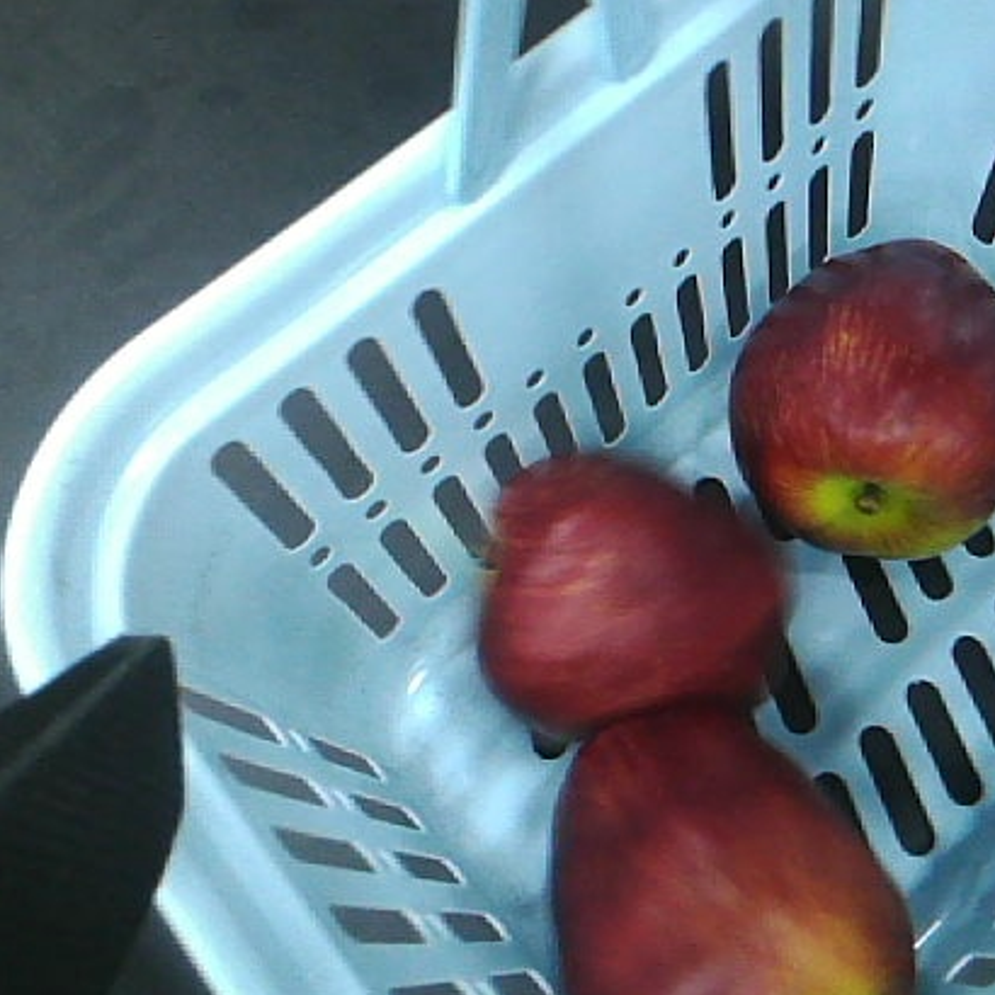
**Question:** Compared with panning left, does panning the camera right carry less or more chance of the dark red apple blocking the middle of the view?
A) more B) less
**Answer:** A

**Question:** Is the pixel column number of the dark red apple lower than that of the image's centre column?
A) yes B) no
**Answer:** B

